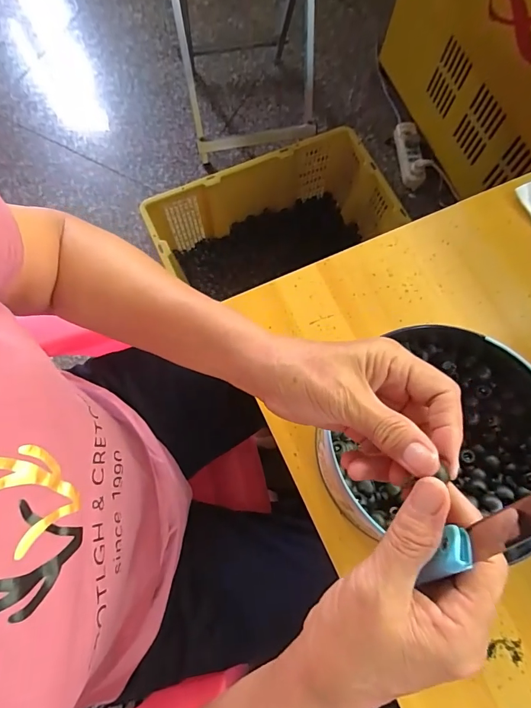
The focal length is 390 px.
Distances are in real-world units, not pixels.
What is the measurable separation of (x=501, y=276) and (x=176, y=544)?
45.5 cm

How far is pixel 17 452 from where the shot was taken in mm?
199

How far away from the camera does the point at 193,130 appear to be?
3.737 ft

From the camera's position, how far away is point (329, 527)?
0.345 meters

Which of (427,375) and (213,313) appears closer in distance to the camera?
(427,375)

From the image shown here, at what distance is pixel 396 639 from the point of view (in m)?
0.176

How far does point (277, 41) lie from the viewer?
1144 millimetres

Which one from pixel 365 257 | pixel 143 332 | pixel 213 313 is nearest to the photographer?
pixel 213 313

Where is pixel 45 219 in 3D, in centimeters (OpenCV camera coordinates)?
(-17.3, -10.3, 31.0)

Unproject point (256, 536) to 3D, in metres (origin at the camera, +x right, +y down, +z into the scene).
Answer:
(-0.013, 0.229, 0.477)

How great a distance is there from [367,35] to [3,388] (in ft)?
4.647

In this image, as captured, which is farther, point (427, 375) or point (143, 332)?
point (143, 332)

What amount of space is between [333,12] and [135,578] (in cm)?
153.2

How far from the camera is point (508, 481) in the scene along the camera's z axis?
0.333 m

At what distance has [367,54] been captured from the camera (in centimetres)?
119.2

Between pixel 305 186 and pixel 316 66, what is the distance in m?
0.510

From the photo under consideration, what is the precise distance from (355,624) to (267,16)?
5.069 feet

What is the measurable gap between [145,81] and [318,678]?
142.9cm

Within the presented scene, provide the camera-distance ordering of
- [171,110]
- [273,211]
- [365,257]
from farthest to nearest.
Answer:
[171,110], [273,211], [365,257]

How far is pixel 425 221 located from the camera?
0.446 metres

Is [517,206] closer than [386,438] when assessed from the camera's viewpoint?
No

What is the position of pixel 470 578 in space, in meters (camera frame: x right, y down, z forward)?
(0.100, 0.110, 0.186)

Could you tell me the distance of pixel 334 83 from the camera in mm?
1152
